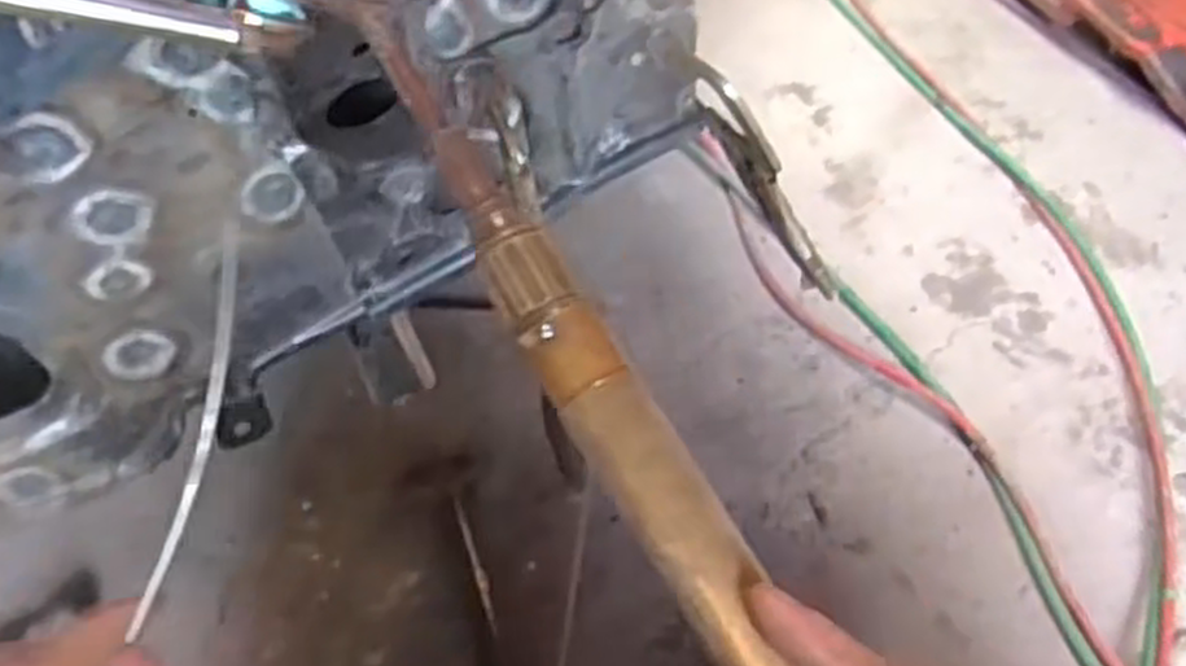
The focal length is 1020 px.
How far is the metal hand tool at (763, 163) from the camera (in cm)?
67.8
